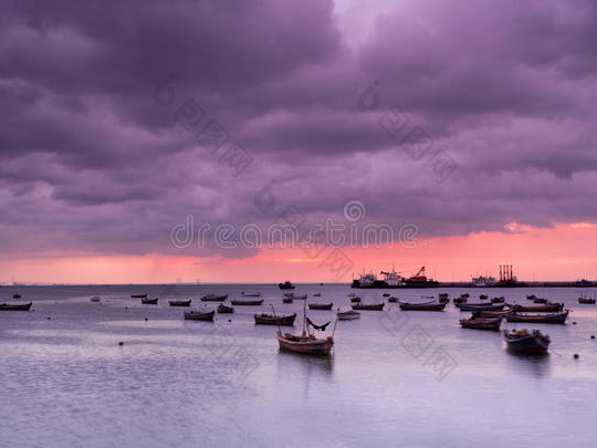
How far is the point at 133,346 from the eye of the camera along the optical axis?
60411mm

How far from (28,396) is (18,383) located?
5.34 metres

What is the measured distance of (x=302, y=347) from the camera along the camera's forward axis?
50183 millimetres

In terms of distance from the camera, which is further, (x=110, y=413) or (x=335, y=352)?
(x=335, y=352)

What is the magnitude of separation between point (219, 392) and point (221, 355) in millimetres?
17392

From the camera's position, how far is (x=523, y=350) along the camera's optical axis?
2040 inches

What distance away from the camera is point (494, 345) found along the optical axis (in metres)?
59.8

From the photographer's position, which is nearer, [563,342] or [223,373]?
[223,373]

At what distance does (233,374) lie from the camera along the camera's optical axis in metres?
42.5

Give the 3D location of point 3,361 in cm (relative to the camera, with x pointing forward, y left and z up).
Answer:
(4951, 2610, -1216)

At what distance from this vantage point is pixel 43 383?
39067 millimetres

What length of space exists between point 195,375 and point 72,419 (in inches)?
531

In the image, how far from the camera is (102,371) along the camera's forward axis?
44183 millimetres

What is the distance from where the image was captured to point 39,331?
79.1 meters

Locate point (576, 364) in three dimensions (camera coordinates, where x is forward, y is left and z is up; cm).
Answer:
(4640, -2318, -1172)

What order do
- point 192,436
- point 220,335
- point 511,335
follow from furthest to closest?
point 220,335 → point 511,335 → point 192,436

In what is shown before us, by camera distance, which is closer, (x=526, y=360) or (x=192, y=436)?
(x=192, y=436)

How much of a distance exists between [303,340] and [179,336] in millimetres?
25896

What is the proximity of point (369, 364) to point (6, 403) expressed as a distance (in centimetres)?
2729

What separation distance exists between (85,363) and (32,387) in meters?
10.9

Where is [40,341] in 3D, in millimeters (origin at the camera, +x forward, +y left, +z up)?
(65741, 30374, -13811)

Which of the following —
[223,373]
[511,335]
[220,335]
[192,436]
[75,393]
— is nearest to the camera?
[192,436]

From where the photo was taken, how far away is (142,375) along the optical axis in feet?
139
